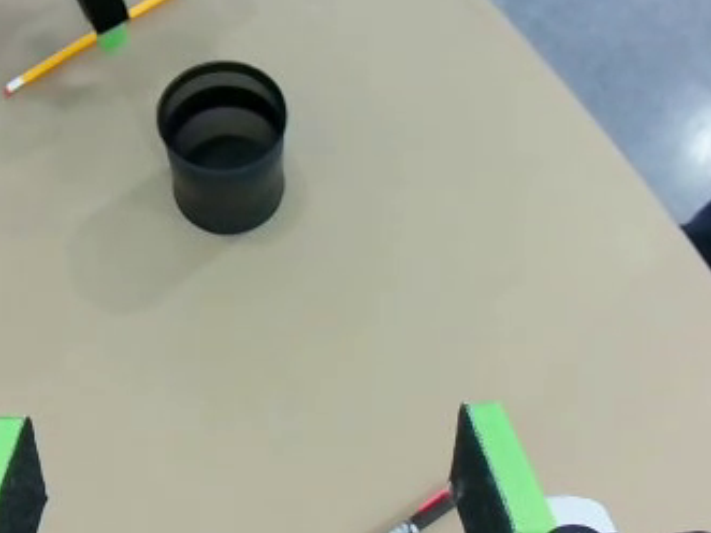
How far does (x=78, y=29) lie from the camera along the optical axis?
604 millimetres

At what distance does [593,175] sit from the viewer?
0.599m

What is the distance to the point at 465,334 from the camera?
0.544 m

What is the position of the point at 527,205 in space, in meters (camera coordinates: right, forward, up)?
(0.131, 0.584, 0.045)

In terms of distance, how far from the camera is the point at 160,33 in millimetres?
609

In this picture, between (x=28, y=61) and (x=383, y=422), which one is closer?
(x=383, y=422)

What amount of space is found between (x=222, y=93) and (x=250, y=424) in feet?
0.727

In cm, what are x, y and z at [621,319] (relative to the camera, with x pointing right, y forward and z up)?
(19.8, 55.9, -4.0)

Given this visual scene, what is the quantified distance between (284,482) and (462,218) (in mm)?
229

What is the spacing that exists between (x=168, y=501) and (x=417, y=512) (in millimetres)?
161

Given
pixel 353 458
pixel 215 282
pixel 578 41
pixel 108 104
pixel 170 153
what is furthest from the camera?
pixel 578 41

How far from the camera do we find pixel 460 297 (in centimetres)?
55.3

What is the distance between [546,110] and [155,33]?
32.7 cm

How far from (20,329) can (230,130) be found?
20.7 cm

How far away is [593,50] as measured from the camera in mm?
1825

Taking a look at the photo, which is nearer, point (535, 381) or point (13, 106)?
point (535, 381)

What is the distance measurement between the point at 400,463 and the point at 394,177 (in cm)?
20.9

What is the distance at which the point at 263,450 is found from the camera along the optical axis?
0.501 meters

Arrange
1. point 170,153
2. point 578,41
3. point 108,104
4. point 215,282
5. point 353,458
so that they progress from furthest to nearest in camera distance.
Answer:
point 578,41 > point 108,104 > point 215,282 > point 353,458 > point 170,153

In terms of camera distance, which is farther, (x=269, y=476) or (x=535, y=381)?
(x=535, y=381)

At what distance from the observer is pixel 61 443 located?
1.596ft

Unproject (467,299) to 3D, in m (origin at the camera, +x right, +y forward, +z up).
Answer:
(0.080, 0.553, -0.024)

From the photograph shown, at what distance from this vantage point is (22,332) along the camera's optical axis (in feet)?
1.674
